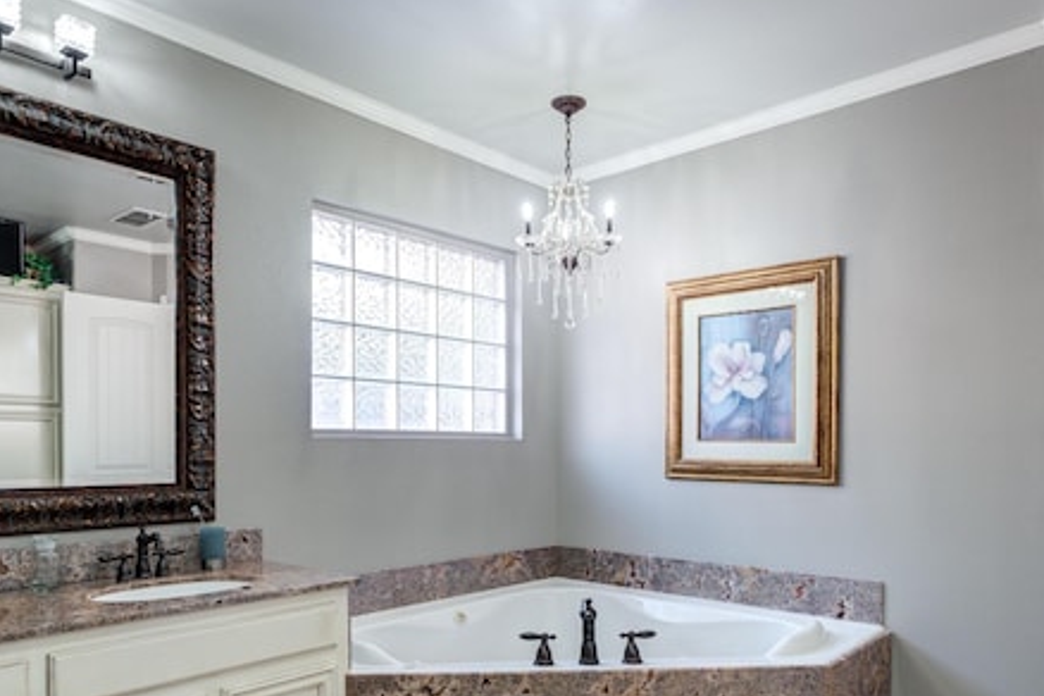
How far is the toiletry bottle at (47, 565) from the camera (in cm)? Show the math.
Edge pixels: (46, 535), (44, 590)
True size ≈ 14.9 cm
Size in the image = √((46 − 44)² + (590 − 535)²) = 55 px
Focal length ≈ 770 px
Distance from the camera = focal length × true size / size in the image = 770 × 14.9 / 55 = 208.6 cm
